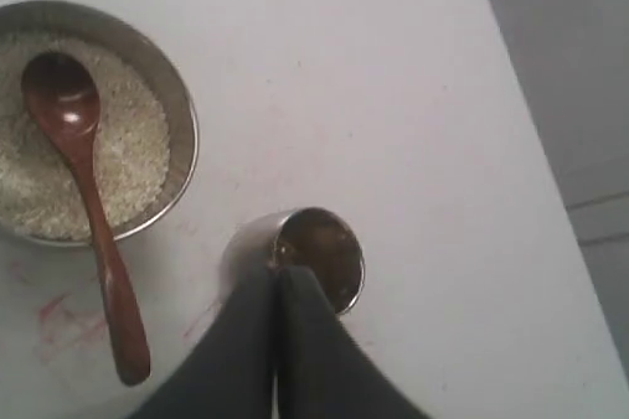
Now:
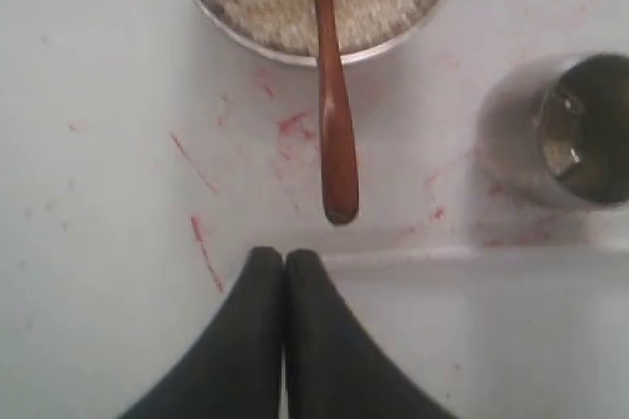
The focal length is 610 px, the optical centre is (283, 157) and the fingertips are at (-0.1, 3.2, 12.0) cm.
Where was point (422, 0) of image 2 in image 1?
[166, 184]
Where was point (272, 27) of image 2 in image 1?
[33, 221]
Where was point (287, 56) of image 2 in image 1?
[55, 242]
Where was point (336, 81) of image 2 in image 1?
[112, 256]
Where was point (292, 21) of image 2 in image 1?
[53, 214]
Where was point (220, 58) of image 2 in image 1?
out of view
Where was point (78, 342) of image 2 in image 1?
out of view
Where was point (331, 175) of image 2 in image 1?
[121, 341]
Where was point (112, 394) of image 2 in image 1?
out of view
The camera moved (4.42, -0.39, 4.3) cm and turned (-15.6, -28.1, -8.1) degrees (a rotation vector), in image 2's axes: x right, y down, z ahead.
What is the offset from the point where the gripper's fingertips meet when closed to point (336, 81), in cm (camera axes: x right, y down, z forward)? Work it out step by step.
Same point in image 1: (112, 256)
Lens distortion: small
Corrected for the turn = (112, 256) rotated by (15.6, 28.1, 8.1) degrees = (418, 83)
Disparity in x = 418 − 336 = 82 px
Pixels from centre = 418 − 283 = 135 px
Depth = (focal length × move right − pixels from centre × move ahead) / disparity = (610 × 4.42 − 135 × 4.3) / 82 = (2696.2 − 580.5) / 82 = 2115.7 / 82 = 25.8 cm
Right of the camera = (x − centre x) × depth / focal length = (336 − 283) × 25.8 / 610 = 2.2 cm
Down from the camera = (y − centre y) × depth / focal length = (81 − 157) × 25.8 / 610 = -3.2 cm
Offset = (right, down, depth) − fingertips = (2.2, -3.2, 25.8) − (-0.1, 3.2, 12.0) = (2.3, -6.4, 13.8) cm
Between the fingers? no
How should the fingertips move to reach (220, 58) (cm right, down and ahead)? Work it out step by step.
Same point in image 1: out of view, so can't triangulate
Depth ≈ 33.5 cm
Right of the camera = (x − centre x) × depth / focal length = (220 − 283) × 33.5 / 610 = -3.5 cm
Down from the camera = (y − centre y) × depth / focal length = (58 − 157) × 33.5 / 610 = -5.4 cm
Offset = (right, down, depth) − fingertips = (-3.5, -5.4, 33.5) − (-0.1, 3.2, 12.0) = (-3.4, -8.6, 21.5) cm
Between the fingers? no
